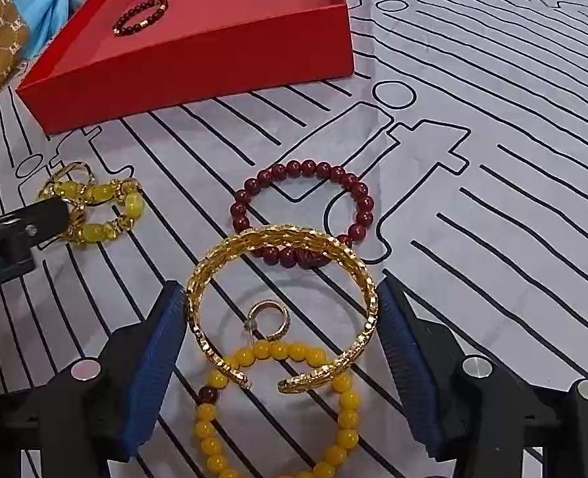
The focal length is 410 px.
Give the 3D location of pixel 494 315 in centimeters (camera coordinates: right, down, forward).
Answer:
(8.0, 3.3, 14.8)

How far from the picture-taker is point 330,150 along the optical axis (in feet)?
0.689

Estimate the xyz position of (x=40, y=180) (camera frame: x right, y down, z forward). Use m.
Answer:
(-0.179, -0.037, 0.246)

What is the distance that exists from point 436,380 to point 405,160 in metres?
0.140

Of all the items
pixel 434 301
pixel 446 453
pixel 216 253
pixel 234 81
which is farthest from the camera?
pixel 234 81

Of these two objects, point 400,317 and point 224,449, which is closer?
point 400,317

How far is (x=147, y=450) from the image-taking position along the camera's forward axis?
14.5 centimetres

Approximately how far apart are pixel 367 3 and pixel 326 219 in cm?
21.1

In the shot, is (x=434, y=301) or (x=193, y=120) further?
(x=193, y=120)

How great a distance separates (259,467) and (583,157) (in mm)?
211

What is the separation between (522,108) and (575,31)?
0.125 meters

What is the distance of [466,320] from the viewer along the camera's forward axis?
0.150m

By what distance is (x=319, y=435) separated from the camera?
0.140m

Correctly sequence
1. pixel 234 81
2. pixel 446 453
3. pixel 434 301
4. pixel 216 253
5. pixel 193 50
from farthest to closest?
pixel 234 81 → pixel 193 50 → pixel 434 301 → pixel 216 253 → pixel 446 453

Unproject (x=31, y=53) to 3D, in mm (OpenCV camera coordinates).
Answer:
(-339, -228, 405)

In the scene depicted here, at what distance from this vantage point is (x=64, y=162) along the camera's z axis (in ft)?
0.824

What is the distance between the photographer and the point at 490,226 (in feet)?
0.551

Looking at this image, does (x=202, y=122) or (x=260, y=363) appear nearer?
(x=260, y=363)

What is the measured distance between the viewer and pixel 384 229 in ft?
0.589

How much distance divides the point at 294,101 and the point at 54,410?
21.3 centimetres

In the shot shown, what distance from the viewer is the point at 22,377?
0.170 meters

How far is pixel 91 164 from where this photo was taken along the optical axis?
0.799ft

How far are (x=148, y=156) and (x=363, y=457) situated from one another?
201 mm
